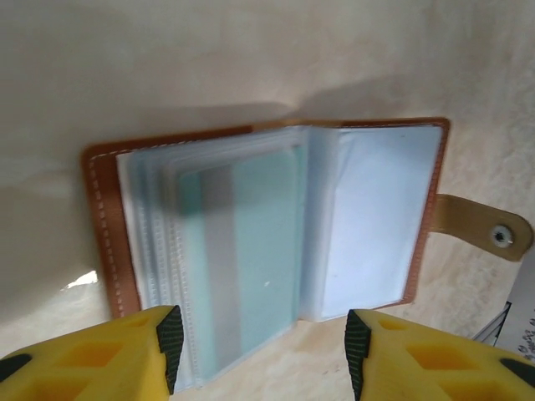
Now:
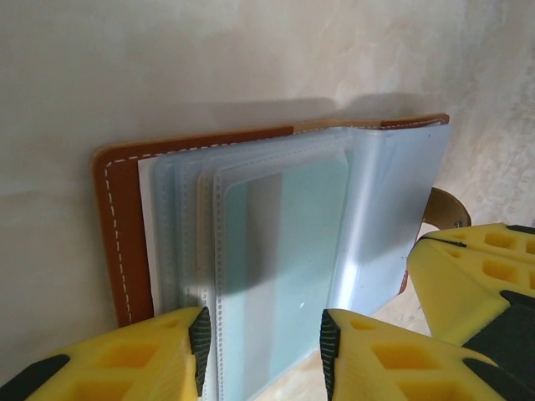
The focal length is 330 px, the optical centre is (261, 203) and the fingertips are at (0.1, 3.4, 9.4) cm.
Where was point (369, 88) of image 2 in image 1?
[337, 94]
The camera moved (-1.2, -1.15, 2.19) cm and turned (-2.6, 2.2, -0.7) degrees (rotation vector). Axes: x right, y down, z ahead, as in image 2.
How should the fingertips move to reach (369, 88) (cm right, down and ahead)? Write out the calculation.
In image 1: (337, 94)
Lens distortion: small
Corrected for the turn = (337, 94) rotated by (2.6, -2.2, 0.7) degrees = (326, 79)
Shift in x = 326 - 369 = -43 px
Pixels from centre = 326 - 261 = 65 px
Depth = (focal length * move right - pixels from centre * move ahead) / shift = (330 * (-1.2) - 65 * 2.19) / (-43) = (-396 - 142.35) / (-43) = -538.35 / (-43) = 12.5 cm
Right of the camera = (x - centre x) * depth / focal length = (369 - 261) * 12.5 / 330 = 4.1 cm
Down from the camera = (y - centre y) * depth / focal length = (88 - 203) * 12.5 / 330 = -4.4 cm
Offset = (right, down, depth) - fingertips = (4.1, -4.4, 12.5) - (0.1, 3.4, 9.4) = (4.0, -7.8, 3.1) cm
Between the fingers? no
